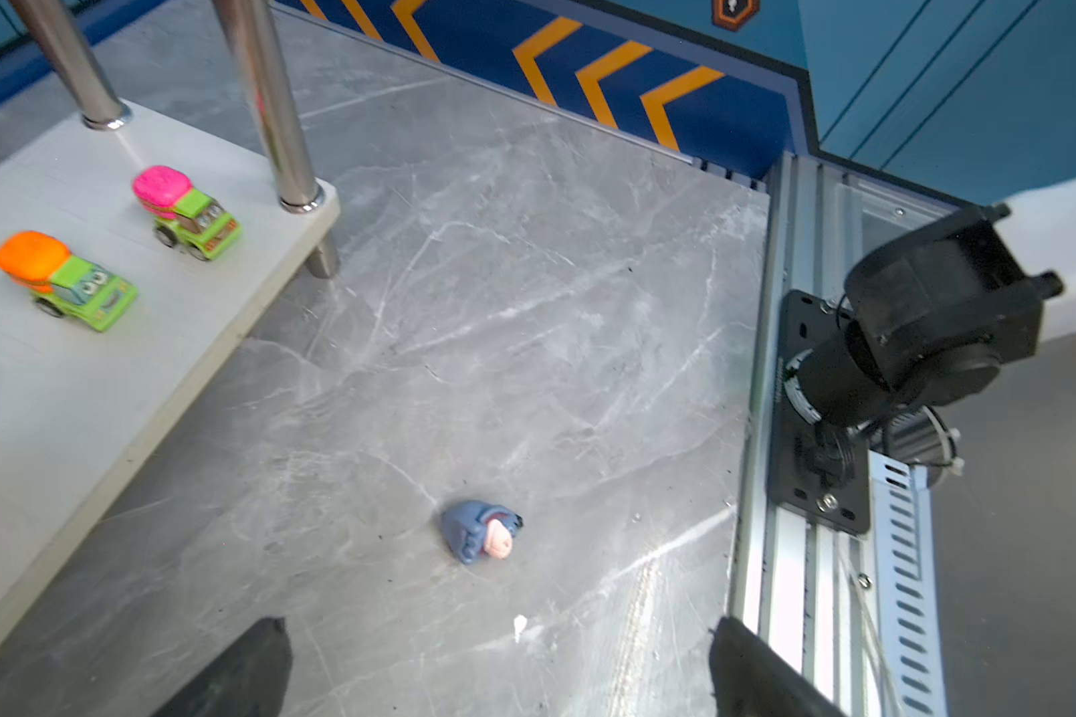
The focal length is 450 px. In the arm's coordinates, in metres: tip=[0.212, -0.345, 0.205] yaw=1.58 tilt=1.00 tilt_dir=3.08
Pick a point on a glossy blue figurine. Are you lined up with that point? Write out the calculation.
Glossy blue figurine: pixel (477, 526)
Spot straight below the gripper: (464, 659)
Gap right in the image ≈ 0.004 m
Gap up in the image ≈ 0.062 m
Image right, in the arm's axes = (cos(yaw), sin(yaw)) = (cos(1.58), sin(1.58)) = (-0.009, 1.000)
Image up, in the arm's axes = (-sin(yaw), cos(yaw)) = (-1.000, -0.009)
Move = gap right × image right + gap up × image up = 0.004 × (-0.009, 1.000) + 0.062 × (-1.000, -0.009) = (-0.062, 0.003) m
Target = tip + move = (0.212, -0.345) + (-0.062, 0.003) = (0.150, -0.342) m
Length of the move = √((-0.062)² + 0.003²) = 0.062 m
Lined up (within 0.02 m)? 0.062 ≥ 0.02, so no
